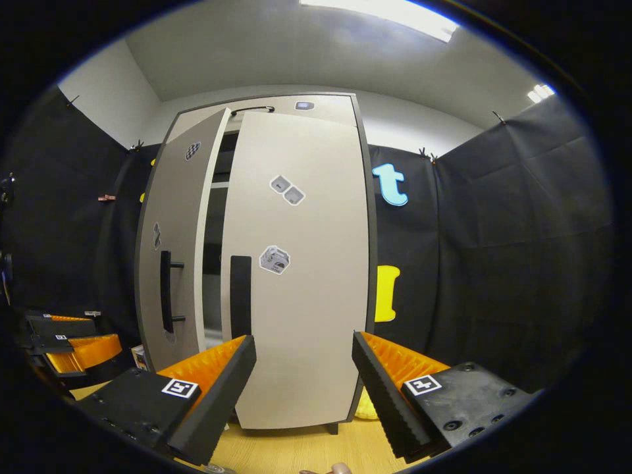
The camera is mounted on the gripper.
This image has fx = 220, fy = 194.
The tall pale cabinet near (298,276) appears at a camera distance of 32.1 centimeters.
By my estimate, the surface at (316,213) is 34.3 centimeters from the camera.
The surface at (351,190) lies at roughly 36.4 centimeters from the camera.
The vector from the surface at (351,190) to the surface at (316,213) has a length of 8.3 centimeters.
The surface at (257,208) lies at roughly 32.4 centimeters from the camera.
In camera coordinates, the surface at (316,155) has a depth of 36.3 centimeters.
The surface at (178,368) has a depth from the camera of 7.3 centimeters.
